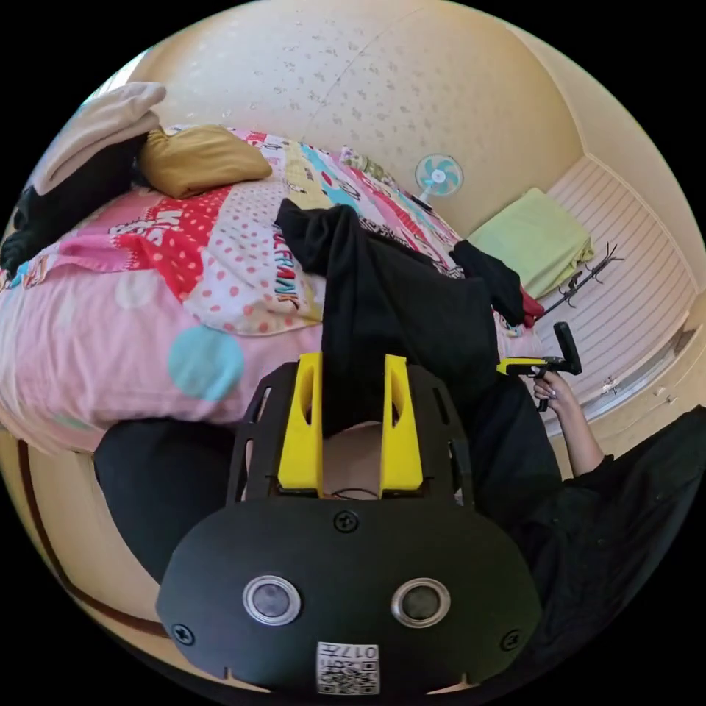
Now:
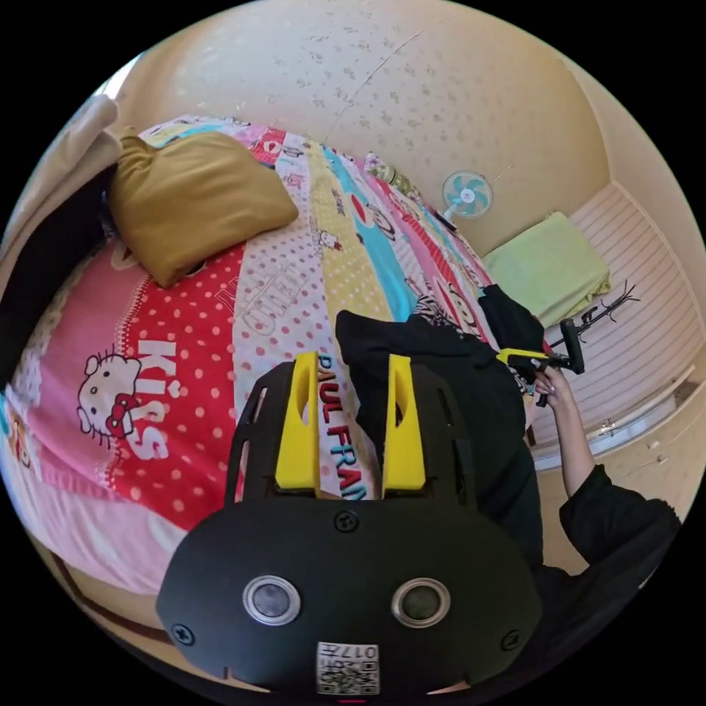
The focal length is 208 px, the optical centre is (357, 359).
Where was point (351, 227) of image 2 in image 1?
[318, 186]
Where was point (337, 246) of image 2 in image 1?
[302, 191]
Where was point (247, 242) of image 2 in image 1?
[234, 184]
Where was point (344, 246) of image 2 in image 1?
[308, 193]
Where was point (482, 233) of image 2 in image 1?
[461, 214]
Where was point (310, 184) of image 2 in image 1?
[285, 162]
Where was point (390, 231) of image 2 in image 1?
[356, 194]
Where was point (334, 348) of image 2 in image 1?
hidden
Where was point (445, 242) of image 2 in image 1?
[417, 214]
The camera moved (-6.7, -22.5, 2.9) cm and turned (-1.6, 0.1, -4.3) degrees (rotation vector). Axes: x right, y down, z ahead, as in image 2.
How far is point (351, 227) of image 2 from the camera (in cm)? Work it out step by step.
Same point in image 1: (318, 186)
Lens distortion: too large to triangulate
Depth ≈ 45.4 cm
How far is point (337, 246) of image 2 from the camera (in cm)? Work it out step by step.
Same point in image 1: (302, 191)
Lens distortion: too large to triangulate
Depth ≈ 37.4 cm
